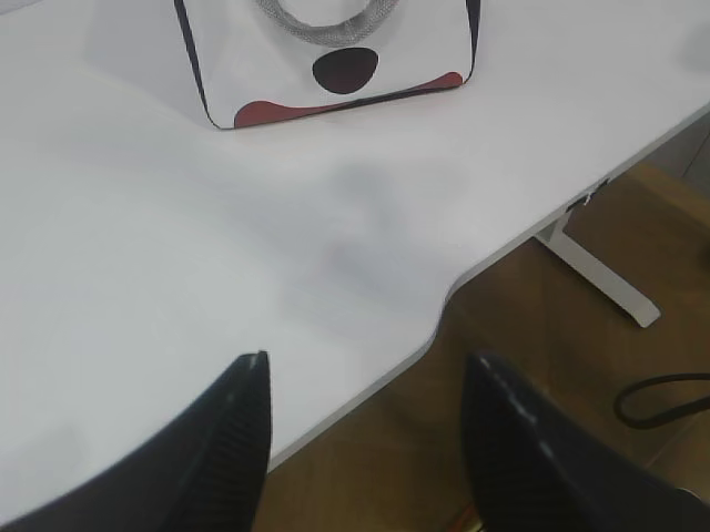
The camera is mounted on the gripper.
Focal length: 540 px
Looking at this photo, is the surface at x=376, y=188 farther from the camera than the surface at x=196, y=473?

Yes.

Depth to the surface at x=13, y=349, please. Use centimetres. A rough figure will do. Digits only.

35

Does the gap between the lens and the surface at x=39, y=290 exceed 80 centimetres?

No.

